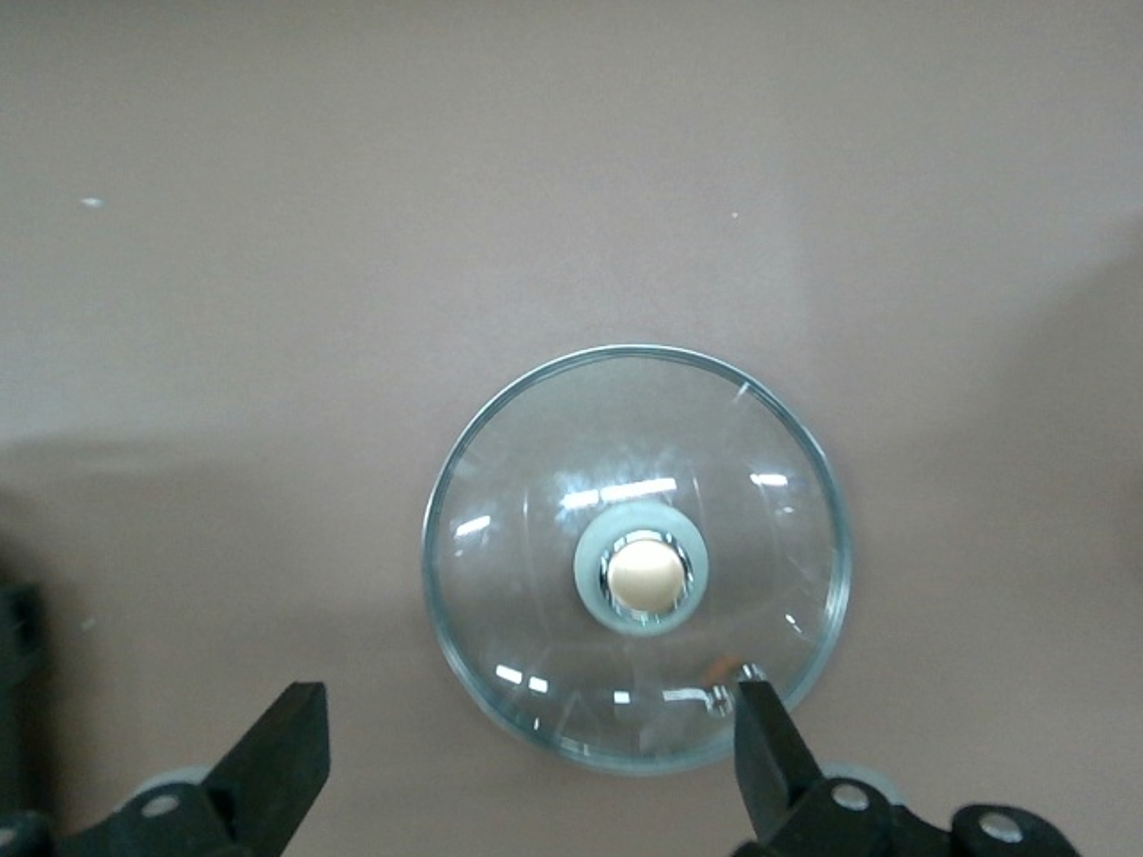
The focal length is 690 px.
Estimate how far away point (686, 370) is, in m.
0.398
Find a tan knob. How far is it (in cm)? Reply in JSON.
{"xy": [645, 570], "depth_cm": 34.3}
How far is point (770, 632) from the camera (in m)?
0.394
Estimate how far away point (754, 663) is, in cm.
39.3
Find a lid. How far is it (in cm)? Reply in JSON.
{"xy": [636, 536], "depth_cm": 35.2}
